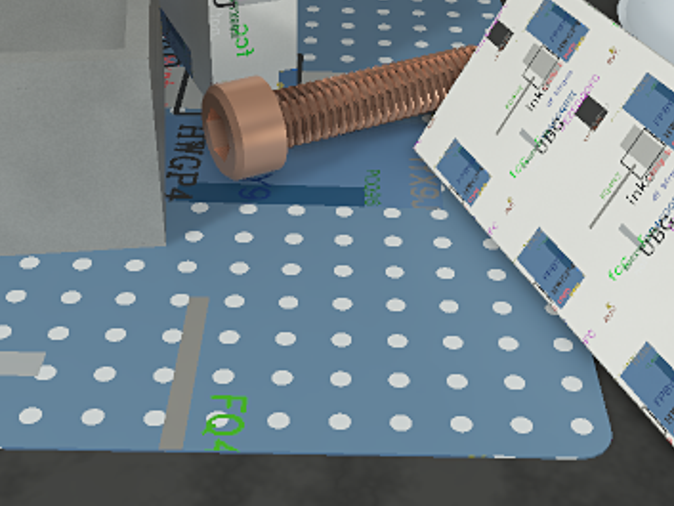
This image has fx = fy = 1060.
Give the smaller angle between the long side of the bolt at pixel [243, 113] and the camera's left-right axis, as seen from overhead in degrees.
28

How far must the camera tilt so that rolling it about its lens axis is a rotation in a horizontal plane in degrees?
53

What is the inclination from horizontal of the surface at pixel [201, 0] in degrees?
90

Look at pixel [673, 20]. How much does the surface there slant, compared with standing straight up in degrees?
48

